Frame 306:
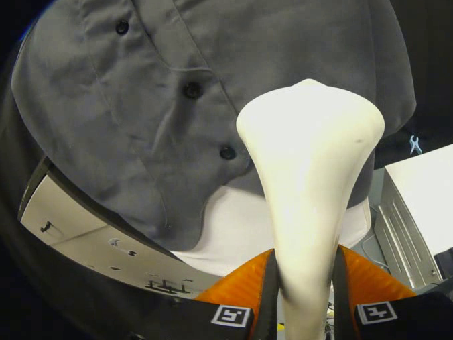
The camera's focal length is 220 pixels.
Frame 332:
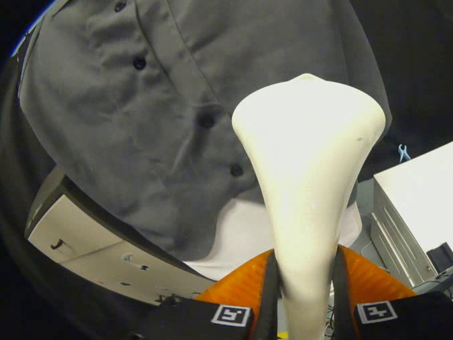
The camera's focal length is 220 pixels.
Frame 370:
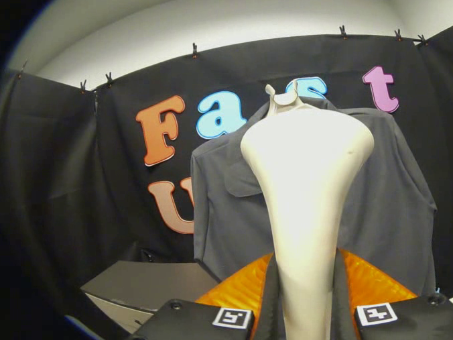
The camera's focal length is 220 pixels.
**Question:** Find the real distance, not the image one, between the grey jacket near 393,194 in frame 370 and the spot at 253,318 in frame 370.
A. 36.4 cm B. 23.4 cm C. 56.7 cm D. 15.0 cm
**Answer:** A. 36.4 cm

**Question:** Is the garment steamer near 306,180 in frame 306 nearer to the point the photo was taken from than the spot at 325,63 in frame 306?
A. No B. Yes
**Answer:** B. Yes

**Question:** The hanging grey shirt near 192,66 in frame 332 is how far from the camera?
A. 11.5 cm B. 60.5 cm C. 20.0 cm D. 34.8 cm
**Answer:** C. 20.0 cm

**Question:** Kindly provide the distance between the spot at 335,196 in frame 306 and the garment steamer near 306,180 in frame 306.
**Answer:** 2.0 cm

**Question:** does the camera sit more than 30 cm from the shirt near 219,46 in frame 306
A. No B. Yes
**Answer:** A. No

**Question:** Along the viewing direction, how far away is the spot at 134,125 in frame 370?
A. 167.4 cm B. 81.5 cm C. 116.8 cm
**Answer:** C. 116.8 cm

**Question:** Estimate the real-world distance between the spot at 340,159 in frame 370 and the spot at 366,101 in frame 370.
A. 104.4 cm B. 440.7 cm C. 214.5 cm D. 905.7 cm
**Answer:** A. 104.4 cm

